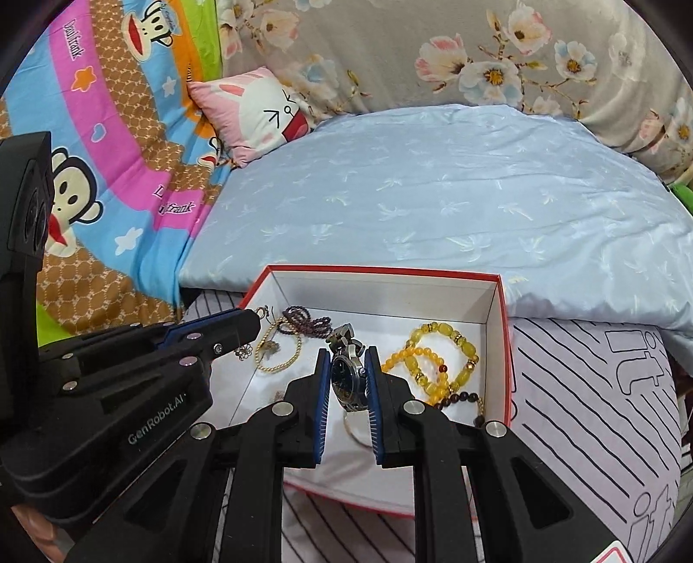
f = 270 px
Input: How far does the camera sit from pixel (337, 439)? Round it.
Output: approximately 20 cm
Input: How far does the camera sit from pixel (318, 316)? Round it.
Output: approximately 29 cm
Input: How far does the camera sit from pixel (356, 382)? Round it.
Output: approximately 11 cm
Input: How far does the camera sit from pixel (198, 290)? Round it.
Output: approximately 39 cm
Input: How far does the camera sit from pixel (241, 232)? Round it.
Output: approximately 40 cm
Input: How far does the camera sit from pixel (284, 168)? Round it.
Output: approximately 58 cm
